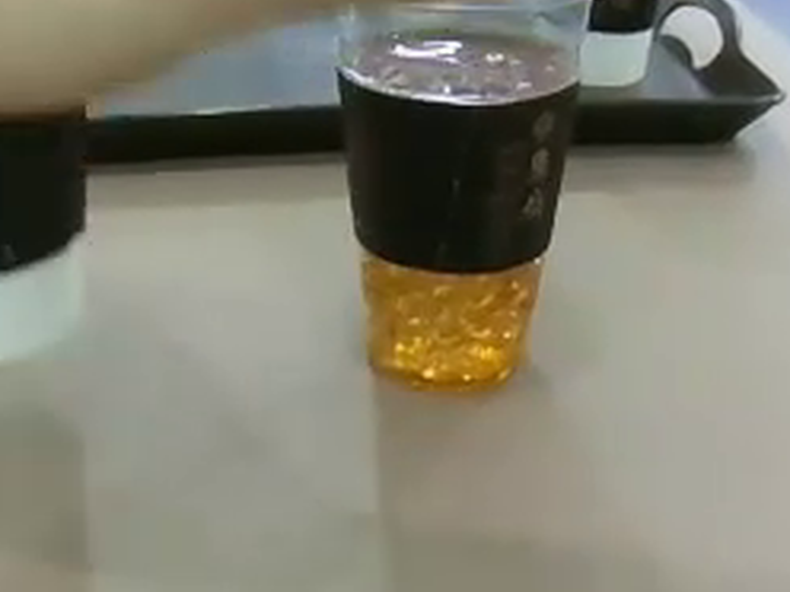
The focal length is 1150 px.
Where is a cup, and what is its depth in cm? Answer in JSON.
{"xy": [460, 87], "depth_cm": 31.6}
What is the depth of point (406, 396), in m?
0.39
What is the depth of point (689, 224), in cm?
47.9
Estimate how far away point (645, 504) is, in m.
0.33
